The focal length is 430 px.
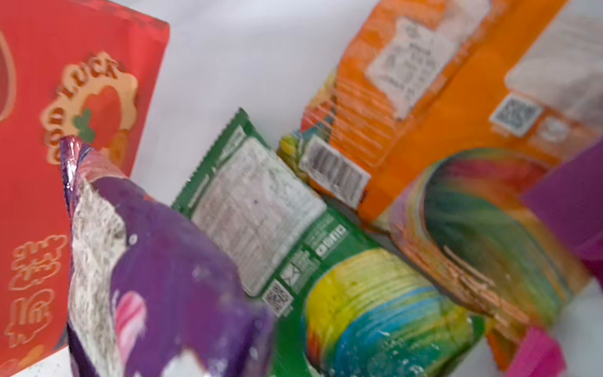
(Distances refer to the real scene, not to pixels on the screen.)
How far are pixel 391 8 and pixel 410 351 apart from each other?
0.138 m

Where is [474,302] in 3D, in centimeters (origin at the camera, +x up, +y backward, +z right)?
(-4.0, -19.1, 6.0)

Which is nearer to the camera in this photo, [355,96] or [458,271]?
[458,271]

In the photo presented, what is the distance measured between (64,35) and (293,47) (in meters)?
0.139

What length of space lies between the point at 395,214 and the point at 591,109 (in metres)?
0.068

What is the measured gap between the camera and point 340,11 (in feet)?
0.828

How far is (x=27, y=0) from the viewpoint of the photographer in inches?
5.29

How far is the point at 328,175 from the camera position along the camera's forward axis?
215 mm

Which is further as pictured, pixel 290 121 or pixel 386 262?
pixel 290 121

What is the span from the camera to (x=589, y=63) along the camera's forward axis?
183mm

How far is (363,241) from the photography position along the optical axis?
20.5 cm

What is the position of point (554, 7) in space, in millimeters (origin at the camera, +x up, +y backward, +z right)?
(62, -190, 86)

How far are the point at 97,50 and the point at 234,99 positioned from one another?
0.109 metres

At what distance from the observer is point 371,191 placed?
7.91 inches

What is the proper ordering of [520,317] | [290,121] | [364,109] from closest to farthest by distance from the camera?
[520,317] → [364,109] → [290,121]

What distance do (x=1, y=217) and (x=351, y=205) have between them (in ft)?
0.510

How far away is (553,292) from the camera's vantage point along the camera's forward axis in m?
0.184

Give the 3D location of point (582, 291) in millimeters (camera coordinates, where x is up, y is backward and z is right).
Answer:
(-35, -197, 97)

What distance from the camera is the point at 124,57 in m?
0.188

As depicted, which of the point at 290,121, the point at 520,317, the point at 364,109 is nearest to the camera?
the point at 520,317

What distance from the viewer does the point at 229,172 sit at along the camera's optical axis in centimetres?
23.2

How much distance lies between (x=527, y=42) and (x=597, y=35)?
1.9cm

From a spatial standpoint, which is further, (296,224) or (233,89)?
(233,89)
